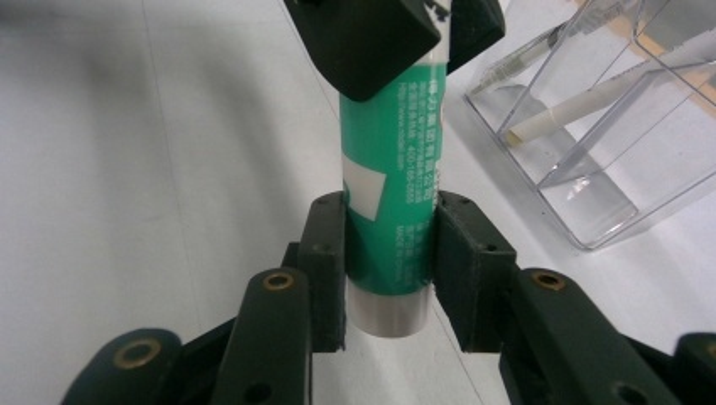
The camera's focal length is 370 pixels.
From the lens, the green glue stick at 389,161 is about 83 mm away.
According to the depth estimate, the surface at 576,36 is 166 mm from the camera.
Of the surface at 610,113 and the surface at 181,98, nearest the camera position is the surface at 610,113.
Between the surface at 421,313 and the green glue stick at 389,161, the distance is 45 mm.
